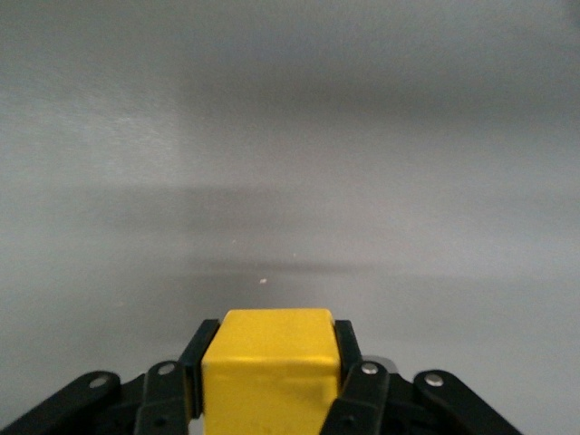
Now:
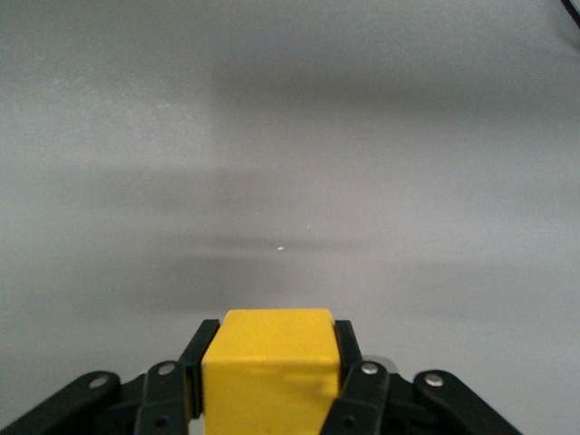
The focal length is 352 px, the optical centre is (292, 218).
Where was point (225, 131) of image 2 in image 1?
[195, 147]
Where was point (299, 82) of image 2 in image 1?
[279, 89]
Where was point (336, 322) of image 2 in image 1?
on the gripper
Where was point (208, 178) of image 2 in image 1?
[178, 201]
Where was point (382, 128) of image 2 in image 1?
[377, 138]
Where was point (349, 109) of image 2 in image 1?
[337, 118]
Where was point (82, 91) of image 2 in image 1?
[31, 105]
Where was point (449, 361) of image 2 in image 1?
hidden
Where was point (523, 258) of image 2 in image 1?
[547, 285]
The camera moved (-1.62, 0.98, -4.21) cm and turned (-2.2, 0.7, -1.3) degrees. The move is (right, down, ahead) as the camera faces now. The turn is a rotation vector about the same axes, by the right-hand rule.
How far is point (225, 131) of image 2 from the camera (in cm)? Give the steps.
In image 1: (195, 147)
Lens distortion: small
Without the rotation = (195, 147) rotated by (2.2, -0.7, 1.3) degrees = (191, 130)
Disparity in x = 191 - 225 = -34 px
Pixels from centre = 191 - 292 = -101 px
Depth = (focal length * move right - pixels from centre * move ahead) / disparity = (352 * (-1.62) - (-101) * (-4.21)) / (-34) = (-570.24 - 425.21) / (-34) = -995.45 / (-34) = 29.3 cm
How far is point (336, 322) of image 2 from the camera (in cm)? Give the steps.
In image 1: it moves with the camera, so can't triangulate
Depth by eye ≈ 15.3 cm
